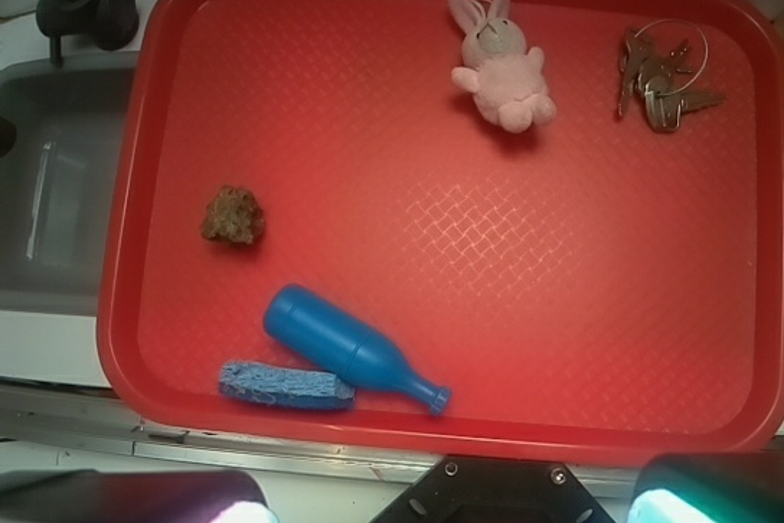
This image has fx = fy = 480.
Please compute the straight-line distance between the rock at [232, 215] and the tray at [778, 260]. Measure in inches. Round it. Don't use digits. Thirteen inches.
Could you tell me the width of the blue sponge (inches)? Round it. Don't use digits. One inch.
What's the biggest dimension of the blue sponge (inches)? Round it. Don't use digits. Three inches.
What's the straight distance from the pink bunny at [499, 66] over to the blue sponge at [286, 388] (inches)? Round it. Don't use digits. Nine inches.
If I'm looking through this camera, how far away is the blue bottle (inches)? Round it. Don't use digits. Eleven inches.
